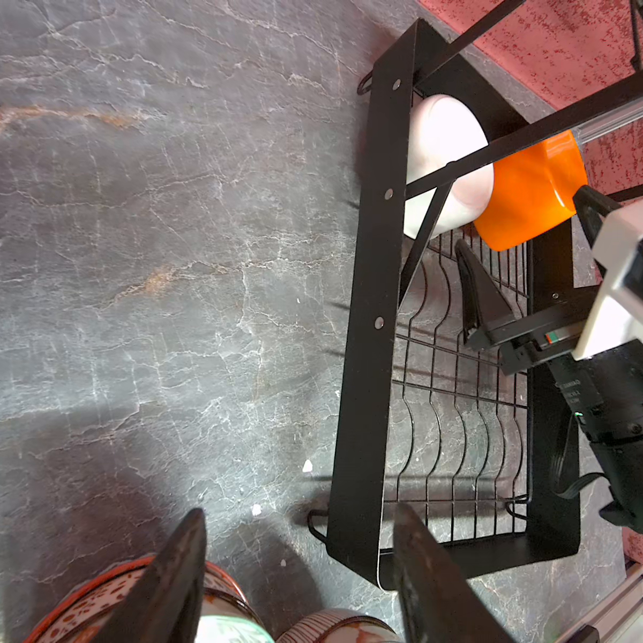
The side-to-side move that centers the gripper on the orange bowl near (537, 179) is 229 mm right.
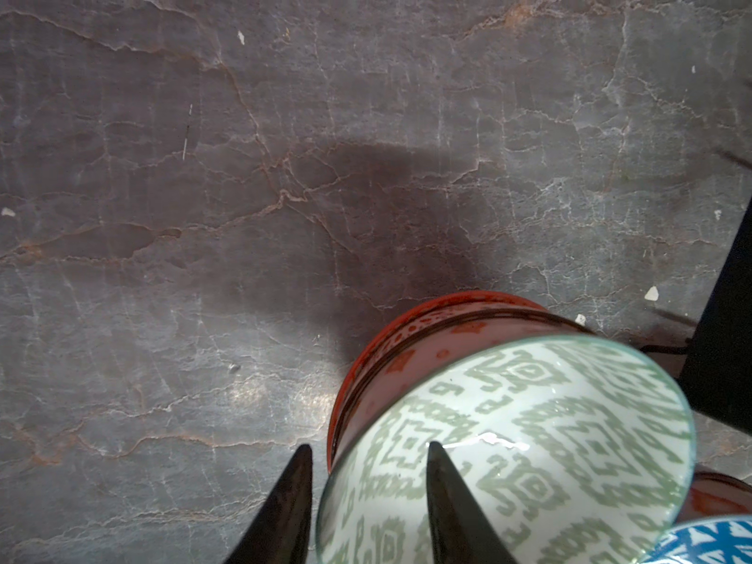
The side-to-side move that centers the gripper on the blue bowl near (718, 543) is 132 mm right.
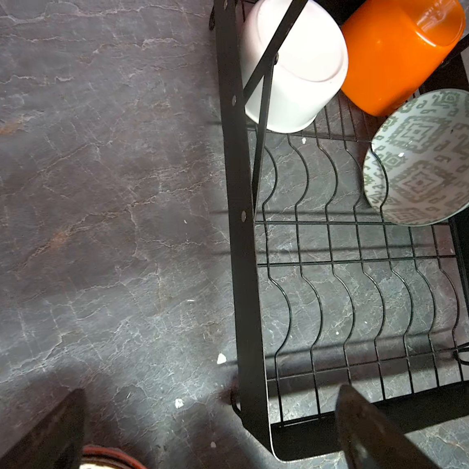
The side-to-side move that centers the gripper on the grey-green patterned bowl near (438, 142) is 242 mm right.
